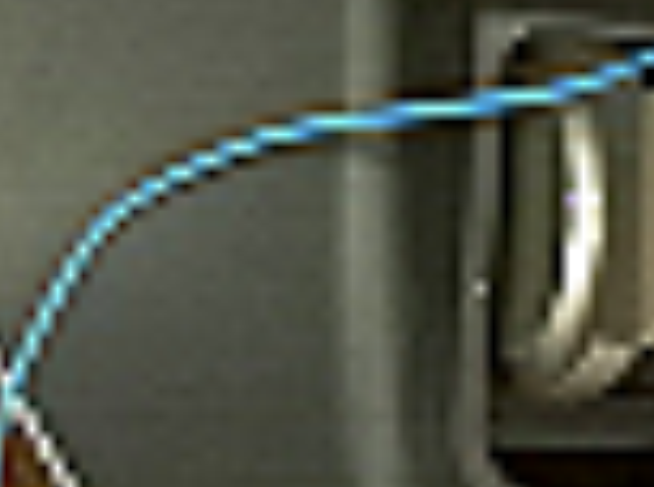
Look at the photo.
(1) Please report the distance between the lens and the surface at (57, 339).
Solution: 0.380m
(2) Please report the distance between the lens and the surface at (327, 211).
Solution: 0.398m
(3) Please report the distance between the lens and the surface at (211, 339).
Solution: 0.389m
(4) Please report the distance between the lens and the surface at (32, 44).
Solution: 0.385m
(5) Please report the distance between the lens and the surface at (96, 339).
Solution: 0.383m
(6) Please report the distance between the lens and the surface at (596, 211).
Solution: 0.341m
